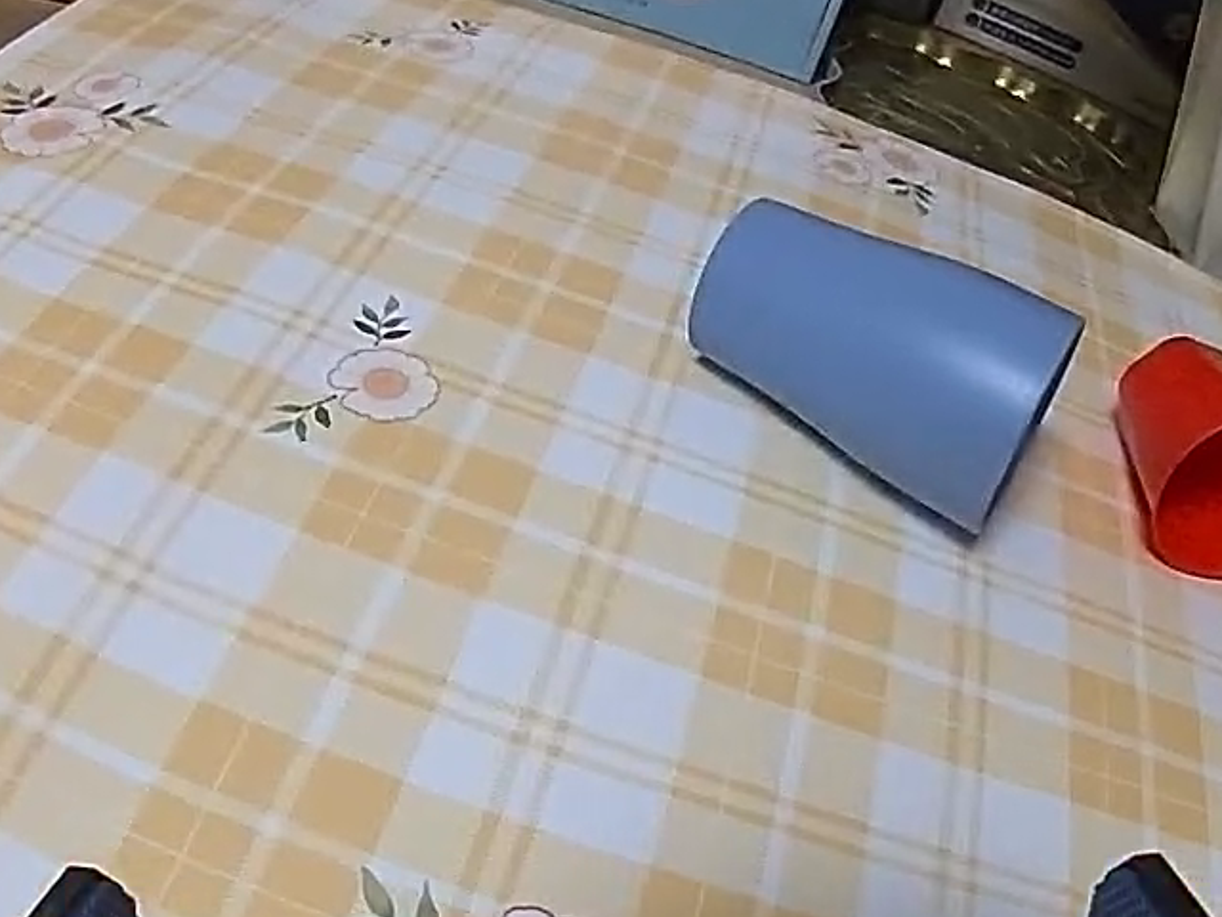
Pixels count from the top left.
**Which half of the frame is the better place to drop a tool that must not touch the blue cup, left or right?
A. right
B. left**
B

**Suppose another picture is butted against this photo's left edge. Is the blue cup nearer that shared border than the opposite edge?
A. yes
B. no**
B

